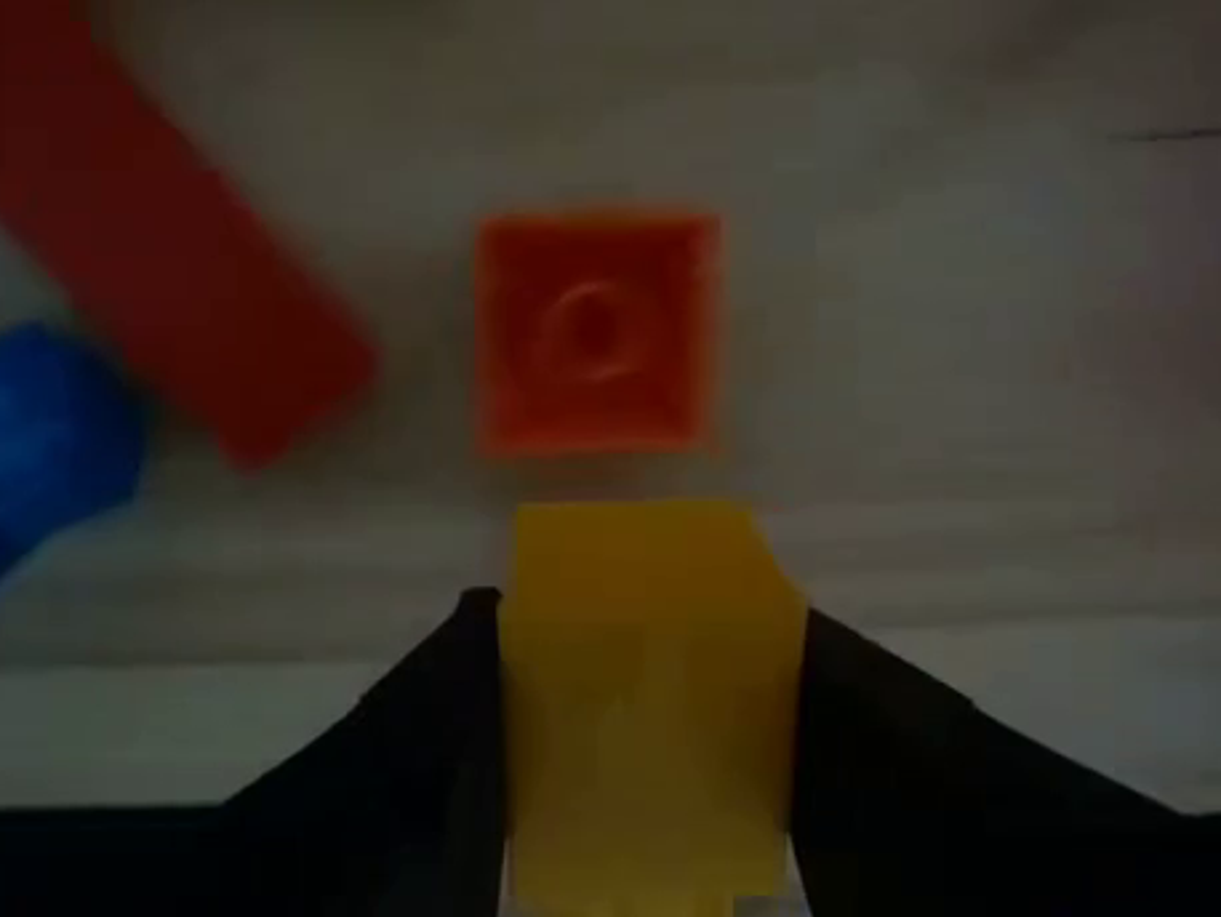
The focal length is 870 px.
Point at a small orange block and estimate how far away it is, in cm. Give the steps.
Position in the image: (593, 278)
Endpoints: (598, 214), (598, 451)
Size in the image = 451 - 214 = 237 px
Real size ~ 3.3 cm
Depth = focal length * real size / size in the image = 870 * 3.3 / 237 = 12.1 cm
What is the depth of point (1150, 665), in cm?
17.8
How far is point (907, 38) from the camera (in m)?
0.135
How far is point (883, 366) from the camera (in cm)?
15.1
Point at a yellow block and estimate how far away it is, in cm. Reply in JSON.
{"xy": [651, 609], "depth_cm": 8.7}
